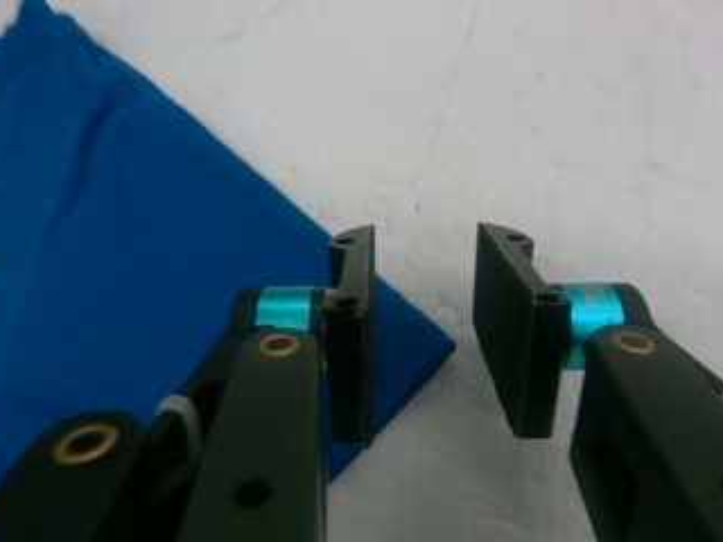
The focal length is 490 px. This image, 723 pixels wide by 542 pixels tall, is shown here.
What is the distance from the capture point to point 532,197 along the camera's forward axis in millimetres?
126

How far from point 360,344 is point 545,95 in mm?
104

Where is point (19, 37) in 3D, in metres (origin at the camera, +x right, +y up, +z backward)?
(-0.134, 0.092, -0.196)

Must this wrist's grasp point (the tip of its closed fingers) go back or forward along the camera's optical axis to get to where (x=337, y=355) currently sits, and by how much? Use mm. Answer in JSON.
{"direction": "back", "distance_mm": 36}

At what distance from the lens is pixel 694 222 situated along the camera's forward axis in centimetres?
11.3

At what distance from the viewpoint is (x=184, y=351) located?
126 millimetres

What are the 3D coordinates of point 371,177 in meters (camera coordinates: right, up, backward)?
(0.003, 0.027, -0.141)

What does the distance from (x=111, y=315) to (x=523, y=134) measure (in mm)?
124

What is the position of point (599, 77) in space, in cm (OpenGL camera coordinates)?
(6.8, 5.5, -13.8)

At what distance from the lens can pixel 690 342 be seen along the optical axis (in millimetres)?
102

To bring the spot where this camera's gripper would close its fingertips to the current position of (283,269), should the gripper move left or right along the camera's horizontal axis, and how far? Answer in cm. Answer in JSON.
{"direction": "left", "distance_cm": 3.2}

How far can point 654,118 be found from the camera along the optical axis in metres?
0.128

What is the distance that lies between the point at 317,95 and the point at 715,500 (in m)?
0.149

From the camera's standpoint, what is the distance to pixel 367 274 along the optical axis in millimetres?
83

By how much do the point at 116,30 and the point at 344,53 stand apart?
10.7 cm

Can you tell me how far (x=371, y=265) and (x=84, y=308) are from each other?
0.092m

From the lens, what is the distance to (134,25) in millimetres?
205

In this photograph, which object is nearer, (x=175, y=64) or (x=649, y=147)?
(x=649, y=147)

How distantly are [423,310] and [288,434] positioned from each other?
7.1 centimetres

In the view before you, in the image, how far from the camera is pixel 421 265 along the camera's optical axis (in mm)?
125

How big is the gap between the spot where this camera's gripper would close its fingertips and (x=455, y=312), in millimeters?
12

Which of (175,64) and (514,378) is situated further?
(175,64)

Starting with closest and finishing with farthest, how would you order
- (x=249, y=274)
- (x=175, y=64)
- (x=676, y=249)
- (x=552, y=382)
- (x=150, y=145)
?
(x=552, y=382) < (x=676, y=249) < (x=249, y=274) < (x=150, y=145) < (x=175, y=64)

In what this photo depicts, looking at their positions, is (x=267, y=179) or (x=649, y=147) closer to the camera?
(x=649, y=147)

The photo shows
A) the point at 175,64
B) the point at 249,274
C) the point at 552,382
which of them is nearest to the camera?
the point at 552,382

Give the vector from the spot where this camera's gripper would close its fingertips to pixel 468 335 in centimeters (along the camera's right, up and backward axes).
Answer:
(1.3, -0.9, -0.2)

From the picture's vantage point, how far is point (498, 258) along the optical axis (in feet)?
0.293
